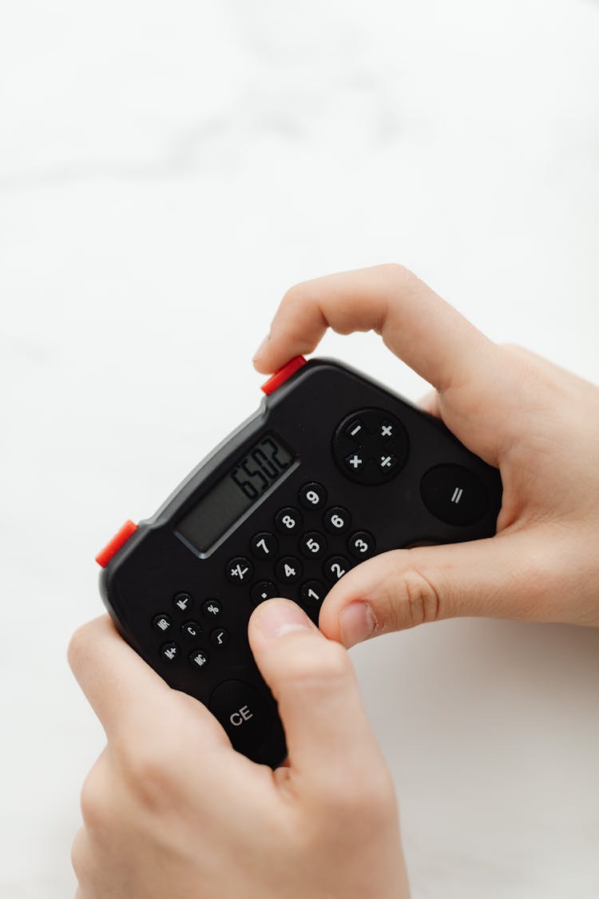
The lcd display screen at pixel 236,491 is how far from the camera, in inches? 16.1 inches
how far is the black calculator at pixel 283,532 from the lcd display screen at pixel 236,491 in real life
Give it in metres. 0.017 metres
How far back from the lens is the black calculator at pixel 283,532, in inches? 16.0 inches
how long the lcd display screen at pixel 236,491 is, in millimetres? 36 millimetres
